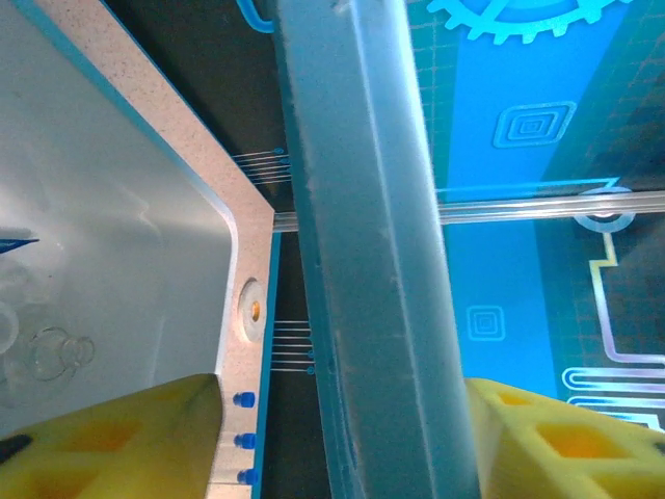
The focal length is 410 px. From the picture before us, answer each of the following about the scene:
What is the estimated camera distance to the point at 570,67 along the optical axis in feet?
1.826

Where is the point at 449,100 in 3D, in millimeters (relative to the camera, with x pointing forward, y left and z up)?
(628, -182, 232)

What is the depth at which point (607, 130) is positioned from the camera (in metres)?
0.681

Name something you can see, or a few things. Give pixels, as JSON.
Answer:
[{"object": "small round glass dish", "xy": [44, 353]}]

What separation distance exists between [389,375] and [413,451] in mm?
12

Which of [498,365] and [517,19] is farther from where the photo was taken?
[498,365]

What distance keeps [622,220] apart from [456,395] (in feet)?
3.320

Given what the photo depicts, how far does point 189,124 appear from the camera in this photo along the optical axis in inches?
24.47

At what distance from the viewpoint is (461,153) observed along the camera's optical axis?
29.93 inches

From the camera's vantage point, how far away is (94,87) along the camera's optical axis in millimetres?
214

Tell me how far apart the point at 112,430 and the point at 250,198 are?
0.795 meters

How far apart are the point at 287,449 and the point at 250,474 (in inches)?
19.04

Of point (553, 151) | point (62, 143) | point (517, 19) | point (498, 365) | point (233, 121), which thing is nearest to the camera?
point (62, 143)

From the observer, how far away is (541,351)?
81.5 cm

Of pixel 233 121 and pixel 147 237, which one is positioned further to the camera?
pixel 233 121

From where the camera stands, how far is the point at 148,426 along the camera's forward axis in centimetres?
6.7

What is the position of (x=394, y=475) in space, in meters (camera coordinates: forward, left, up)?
(0.062, -0.010, -0.035)

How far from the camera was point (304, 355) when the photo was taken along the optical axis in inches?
36.45
